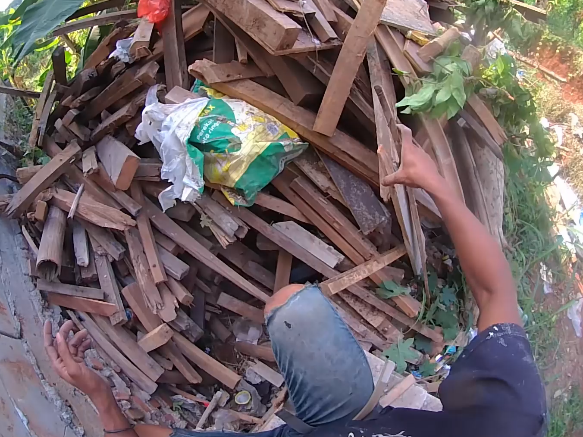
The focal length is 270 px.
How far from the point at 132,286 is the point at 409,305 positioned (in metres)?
1.030

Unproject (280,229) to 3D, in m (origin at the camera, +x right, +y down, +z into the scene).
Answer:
(-0.037, 0.037, 0.909)

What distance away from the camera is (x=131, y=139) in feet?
3.090

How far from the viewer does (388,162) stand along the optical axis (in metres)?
0.515

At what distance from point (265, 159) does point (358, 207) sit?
0.329 metres

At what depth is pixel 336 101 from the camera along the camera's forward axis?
651 millimetres

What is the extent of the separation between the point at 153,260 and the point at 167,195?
275 mm

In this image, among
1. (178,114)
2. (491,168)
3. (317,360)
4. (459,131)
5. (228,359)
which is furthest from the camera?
(228,359)

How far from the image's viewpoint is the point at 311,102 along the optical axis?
28.50 inches

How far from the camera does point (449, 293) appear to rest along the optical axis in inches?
37.81

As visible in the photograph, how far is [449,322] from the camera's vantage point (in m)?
0.952

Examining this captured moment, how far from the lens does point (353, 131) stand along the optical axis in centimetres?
83.5

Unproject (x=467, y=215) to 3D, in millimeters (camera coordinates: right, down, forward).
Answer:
(282, -4, 357)

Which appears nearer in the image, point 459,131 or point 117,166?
point 117,166

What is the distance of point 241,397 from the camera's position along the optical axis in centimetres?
94.7

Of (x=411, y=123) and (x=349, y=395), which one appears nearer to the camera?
(x=349, y=395)

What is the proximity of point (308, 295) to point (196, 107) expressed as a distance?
0.583 m

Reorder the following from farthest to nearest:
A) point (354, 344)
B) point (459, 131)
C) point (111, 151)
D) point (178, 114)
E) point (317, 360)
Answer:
point (459, 131) → point (111, 151) → point (178, 114) → point (354, 344) → point (317, 360)

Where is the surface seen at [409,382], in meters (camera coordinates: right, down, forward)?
(0.371, 0.526, 0.665)

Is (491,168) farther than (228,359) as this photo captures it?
No

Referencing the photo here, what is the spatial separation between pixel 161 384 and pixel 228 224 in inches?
32.48

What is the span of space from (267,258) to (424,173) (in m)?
0.918

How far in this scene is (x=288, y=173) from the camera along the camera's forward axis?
909mm
